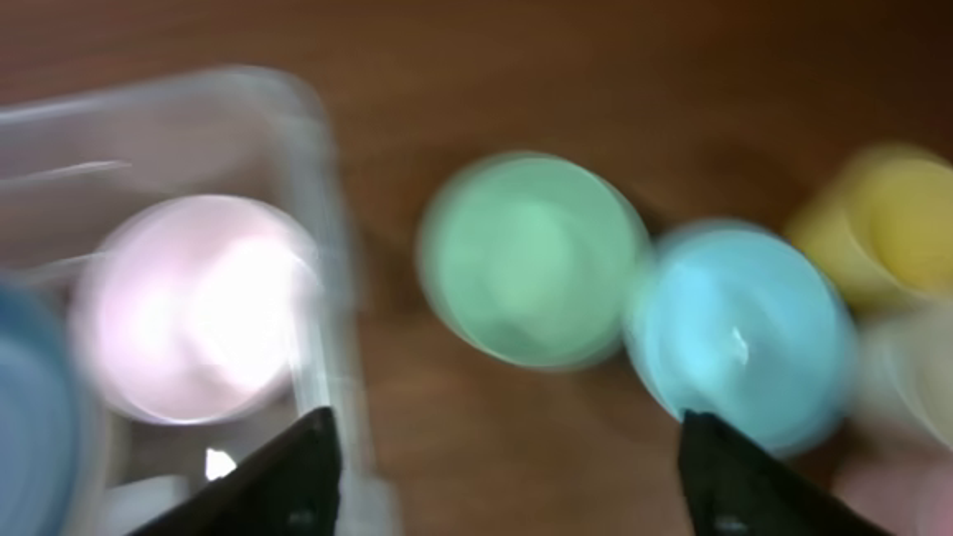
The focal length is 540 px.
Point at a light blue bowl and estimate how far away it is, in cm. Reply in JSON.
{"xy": [737, 322], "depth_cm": 34.0}
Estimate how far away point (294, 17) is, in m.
0.390
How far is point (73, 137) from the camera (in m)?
0.232
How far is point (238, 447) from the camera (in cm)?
30.8
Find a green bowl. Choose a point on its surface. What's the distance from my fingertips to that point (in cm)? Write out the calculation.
Where the fingertips would meet: at (521, 433), depth ~ 9.5 cm
Green bowl: at (533, 239), depth ~ 34.8 cm
Ahead = object depth - fingertip depth = 34.8 - 9.5 = 25.3 cm
Right of the fingertips ~ 0.7 cm
Down from the fingertips ~ -3.3 cm
Distance = sqrt(ahead**2 + right**2 + down**2) = sqrt(25.3**2 + 0.7**2 + (-3.3)**2) = 25.5 cm
